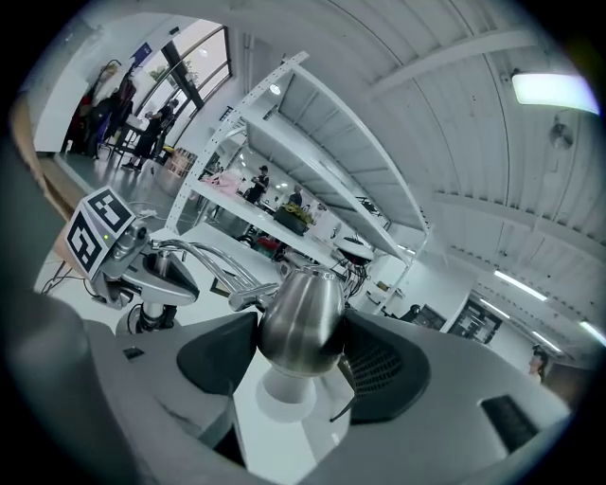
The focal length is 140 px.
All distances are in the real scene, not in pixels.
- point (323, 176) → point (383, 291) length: 1.28 m.
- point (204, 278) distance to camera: 0.47 m.
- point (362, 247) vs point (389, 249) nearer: Point (362, 247).
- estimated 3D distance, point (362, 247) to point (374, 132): 1.75 m.
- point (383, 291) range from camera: 1.32 m.
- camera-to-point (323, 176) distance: 0.73 m.
